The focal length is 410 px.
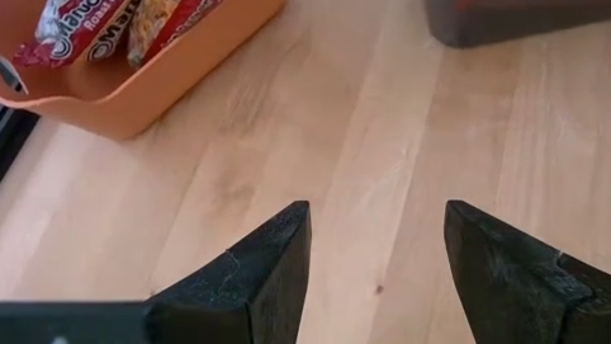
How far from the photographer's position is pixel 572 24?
0.232 meters

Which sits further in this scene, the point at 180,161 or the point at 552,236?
the point at 180,161

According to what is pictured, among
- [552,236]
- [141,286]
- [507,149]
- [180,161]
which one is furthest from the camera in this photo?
[180,161]

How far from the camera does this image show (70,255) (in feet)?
0.948

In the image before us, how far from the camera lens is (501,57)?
0.244 m

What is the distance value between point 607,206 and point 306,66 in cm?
20.1

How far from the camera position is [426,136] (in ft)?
0.790

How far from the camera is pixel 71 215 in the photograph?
30.1 centimetres

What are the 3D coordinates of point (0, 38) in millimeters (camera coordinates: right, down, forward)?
(-207, -91, 294)

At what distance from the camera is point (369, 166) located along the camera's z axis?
24.6 centimetres

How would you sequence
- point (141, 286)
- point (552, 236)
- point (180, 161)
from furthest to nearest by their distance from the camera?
point (180, 161) > point (141, 286) > point (552, 236)

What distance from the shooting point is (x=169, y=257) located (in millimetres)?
266

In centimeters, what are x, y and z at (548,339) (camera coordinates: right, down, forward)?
(3.8, 2.6, 6.2)

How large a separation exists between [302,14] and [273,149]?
0.361 ft

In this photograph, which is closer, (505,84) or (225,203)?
(505,84)

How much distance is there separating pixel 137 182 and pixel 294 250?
238mm

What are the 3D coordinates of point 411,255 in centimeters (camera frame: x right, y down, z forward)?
(5.8, 4.5, 22.0)

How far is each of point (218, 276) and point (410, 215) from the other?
175mm

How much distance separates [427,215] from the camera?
225mm

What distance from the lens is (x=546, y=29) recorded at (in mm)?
237

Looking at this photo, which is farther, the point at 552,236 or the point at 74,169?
the point at 74,169

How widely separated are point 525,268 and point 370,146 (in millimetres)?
186

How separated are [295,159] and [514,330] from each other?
199mm
